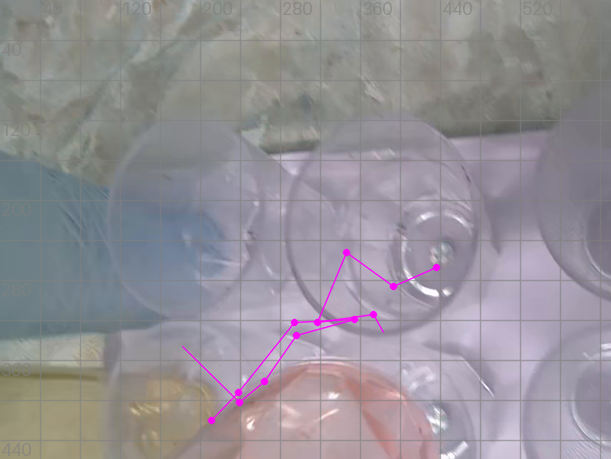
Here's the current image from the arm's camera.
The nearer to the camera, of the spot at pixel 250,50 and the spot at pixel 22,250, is the spot at pixel 22,250.
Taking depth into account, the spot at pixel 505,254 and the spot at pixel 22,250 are 0.213 m apart.
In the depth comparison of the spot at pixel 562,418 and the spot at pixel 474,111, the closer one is the spot at pixel 562,418.
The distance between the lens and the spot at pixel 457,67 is 0.304 m.
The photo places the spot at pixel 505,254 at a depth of 0.270 m.
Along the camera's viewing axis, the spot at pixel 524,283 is 0.262 m out.
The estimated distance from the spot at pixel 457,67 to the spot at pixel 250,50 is 0.139 m.
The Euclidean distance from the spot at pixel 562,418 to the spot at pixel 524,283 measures 0.070 m.
